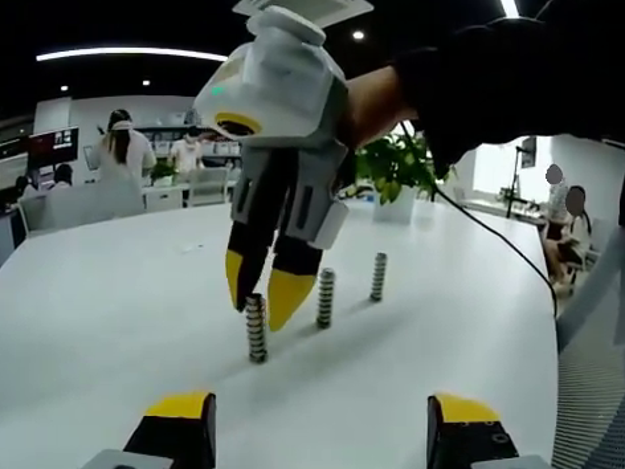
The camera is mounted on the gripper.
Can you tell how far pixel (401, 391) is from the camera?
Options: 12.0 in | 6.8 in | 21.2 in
6.8 in
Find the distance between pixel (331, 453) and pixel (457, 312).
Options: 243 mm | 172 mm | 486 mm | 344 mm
243 mm
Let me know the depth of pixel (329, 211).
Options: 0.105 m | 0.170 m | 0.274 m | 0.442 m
0.170 m
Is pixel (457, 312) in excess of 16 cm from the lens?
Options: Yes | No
Yes
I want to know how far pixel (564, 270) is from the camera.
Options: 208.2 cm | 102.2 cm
208.2 cm
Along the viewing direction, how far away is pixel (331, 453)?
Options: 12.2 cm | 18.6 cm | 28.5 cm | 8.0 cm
12.2 cm
